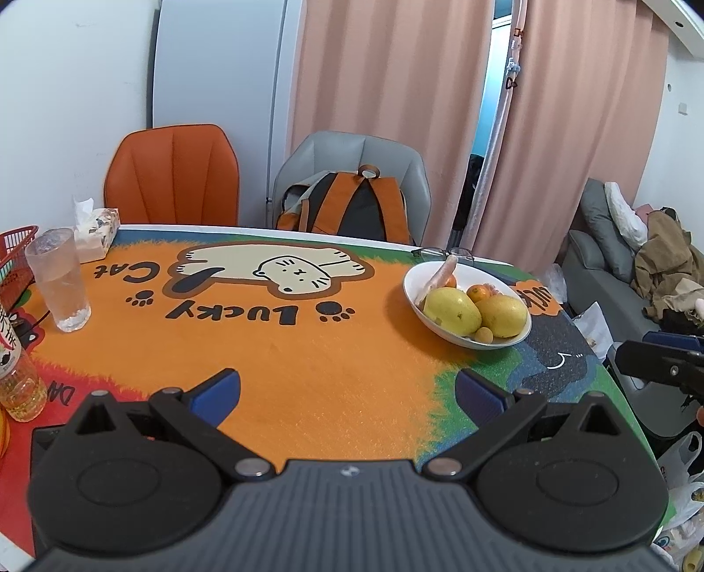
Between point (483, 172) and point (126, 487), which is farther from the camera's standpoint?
point (483, 172)

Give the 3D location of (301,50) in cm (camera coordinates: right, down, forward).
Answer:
(-22.5, -114.4, 121.8)

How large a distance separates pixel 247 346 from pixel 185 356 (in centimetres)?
7.7

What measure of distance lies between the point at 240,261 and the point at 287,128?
0.762m

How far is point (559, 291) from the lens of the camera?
1.808 metres

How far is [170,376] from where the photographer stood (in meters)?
0.313

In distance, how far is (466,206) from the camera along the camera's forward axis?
1.784m

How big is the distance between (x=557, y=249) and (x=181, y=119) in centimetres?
228.8

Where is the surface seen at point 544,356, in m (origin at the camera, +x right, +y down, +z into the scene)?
(0.298, 0.096, 0.429)

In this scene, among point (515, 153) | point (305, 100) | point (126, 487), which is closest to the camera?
point (126, 487)

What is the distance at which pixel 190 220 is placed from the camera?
103.0cm

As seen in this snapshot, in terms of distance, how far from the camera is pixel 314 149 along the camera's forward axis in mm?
933

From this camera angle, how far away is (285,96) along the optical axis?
97.4 centimetres

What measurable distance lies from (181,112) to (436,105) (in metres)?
1.168

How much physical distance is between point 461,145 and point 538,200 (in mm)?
613

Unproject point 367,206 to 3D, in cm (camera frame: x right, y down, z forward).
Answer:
(4.9, -23.7, 86.5)

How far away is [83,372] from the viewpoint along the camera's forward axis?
11.06 inches

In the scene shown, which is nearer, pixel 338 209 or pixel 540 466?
pixel 540 466

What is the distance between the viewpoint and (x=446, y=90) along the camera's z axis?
1347 millimetres

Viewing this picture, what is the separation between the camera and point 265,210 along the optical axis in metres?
1.185

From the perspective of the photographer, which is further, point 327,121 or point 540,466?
point 327,121

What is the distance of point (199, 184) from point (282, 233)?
575mm

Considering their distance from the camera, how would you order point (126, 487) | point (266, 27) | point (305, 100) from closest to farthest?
1. point (126, 487)
2. point (266, 27)
3. point (305, 100)
